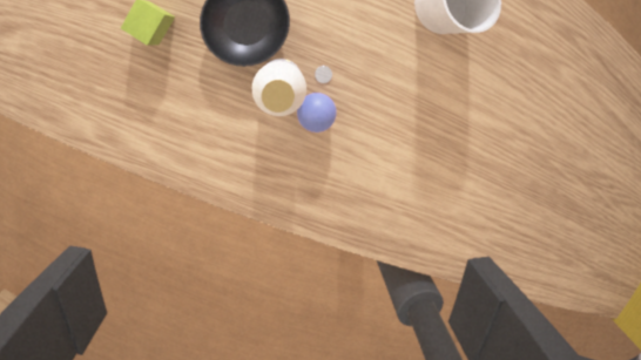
Operator: how much further forward from fingertips to the ball at pixel (317,113)
Tell me briefly.
Robot: Roughly 37.2 centimetres.
Operator: Is the gripper going to be short of the cube at pixel (147,22) even after moving 60 centimetres in the direction it points? Reply YES or NO.
Robot: NO
Operator: The bottle at pixel (278,88) — how far ahead of the fingertips along the approach axis? Tell me briefly.
Robot: 24.6 centimetres.
Operator: Is the coin at pixel (323,74) beyond where the jaws end up after a 70 centimetres advance along their pointing direction? Reply YES or NO.
Robot: NO
Operator: What's the left-right and up-down distance between where the gripper is pointing and the bowl at pixel (244,21)? Answer in a sentence.
Robot: Translate 5.2 centimetres left and 10.3 centimetres up.
